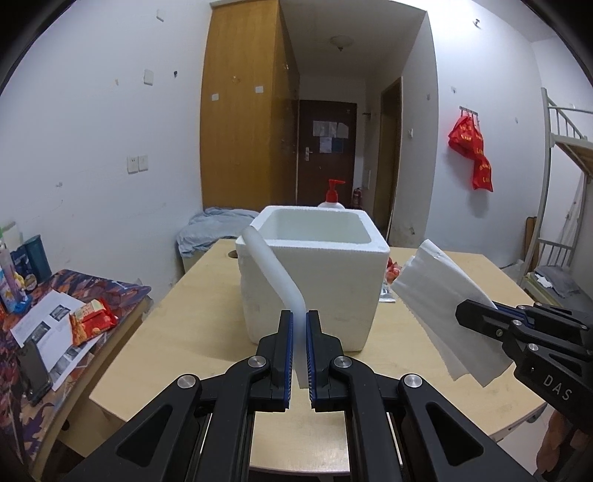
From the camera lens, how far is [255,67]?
1.271 meters

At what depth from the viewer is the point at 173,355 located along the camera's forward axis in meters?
0.278

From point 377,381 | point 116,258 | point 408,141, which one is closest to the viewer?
point 377,381

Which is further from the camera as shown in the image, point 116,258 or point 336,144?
point 336,144

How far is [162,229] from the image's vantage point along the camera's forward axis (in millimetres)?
1248

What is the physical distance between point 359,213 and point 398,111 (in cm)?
269.5

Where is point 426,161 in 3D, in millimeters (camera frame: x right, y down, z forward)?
(1067, -808, 1560)

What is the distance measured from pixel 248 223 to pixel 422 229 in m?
1.393

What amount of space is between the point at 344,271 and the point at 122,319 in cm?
40.2

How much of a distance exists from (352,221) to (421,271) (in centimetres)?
23.9

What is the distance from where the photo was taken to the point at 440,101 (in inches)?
46.14

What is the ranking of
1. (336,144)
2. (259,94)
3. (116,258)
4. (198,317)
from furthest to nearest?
(336,144) > (259,94) > (116,258) > (198,317)

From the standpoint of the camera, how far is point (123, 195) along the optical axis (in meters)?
0.869

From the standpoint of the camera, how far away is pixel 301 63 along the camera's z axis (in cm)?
263.3

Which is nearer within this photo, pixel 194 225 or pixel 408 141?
pixel 194 225

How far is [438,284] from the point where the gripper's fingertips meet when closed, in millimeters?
102

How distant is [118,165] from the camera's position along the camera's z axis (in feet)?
2.563

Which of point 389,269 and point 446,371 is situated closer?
point 446,371

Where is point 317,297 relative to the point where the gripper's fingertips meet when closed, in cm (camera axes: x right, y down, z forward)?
(2.4, 1.1, 13.4)

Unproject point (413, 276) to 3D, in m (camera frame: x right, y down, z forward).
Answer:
(0.086, 0.014, 0.154)

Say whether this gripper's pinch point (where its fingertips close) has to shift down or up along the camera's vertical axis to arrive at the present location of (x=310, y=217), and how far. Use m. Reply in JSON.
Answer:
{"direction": "up", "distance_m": 0.105}

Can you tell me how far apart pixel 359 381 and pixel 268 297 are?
0.696 ft

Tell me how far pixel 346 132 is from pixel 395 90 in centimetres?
170.1

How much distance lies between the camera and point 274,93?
1442 millimetres

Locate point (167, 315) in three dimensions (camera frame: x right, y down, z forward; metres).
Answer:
(-0.238, 0.104, 0.358)

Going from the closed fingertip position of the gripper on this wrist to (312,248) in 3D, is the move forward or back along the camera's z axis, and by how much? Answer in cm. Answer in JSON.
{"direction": "forward", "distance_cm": 10.8}

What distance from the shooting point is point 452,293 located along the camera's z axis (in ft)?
0.434
